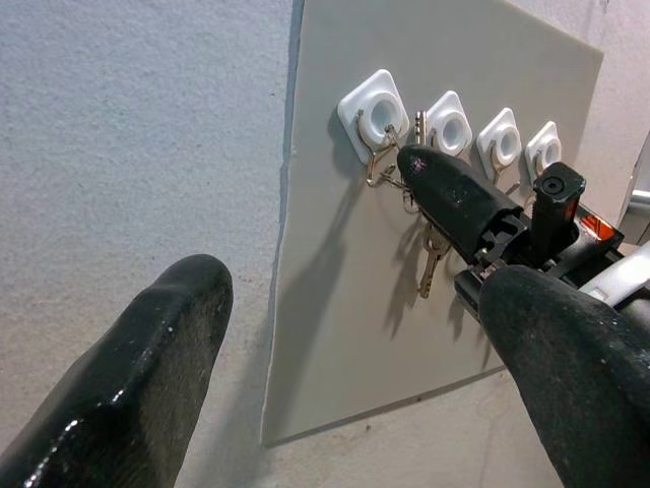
[request] Guess how far the surface at x=63, y=241 is from the lens. Report lengths in metres.
[reply] I'd say 0.161 m.
[request] What's the distance from my viewpoint to the surface at x=274, y=429 (metres)?
[reply] Looks like 0.244 m.
[request] Estimate the camera's range to the surface at x=9, y=260. Report lengths in metres.
[reply] 0.153 m, roughly.
[request] Work out how far the surface at x=170, y=209 is from the camera's viewpoint. Report lengths in metres.
[reply] It's roughly 0.180 m from the lens.
